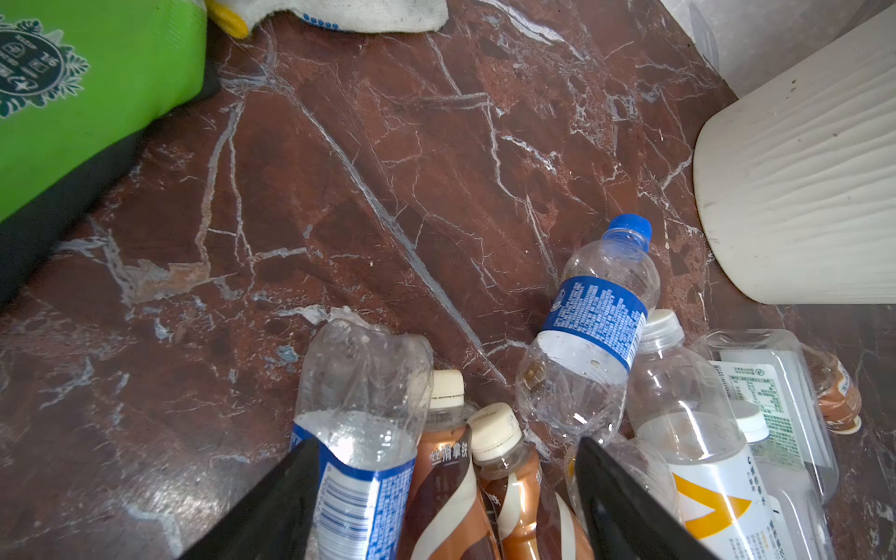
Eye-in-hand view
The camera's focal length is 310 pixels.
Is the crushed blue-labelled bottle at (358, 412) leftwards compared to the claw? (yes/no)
Yes

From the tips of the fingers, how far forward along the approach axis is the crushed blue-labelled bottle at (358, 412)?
~2.7 centimeters

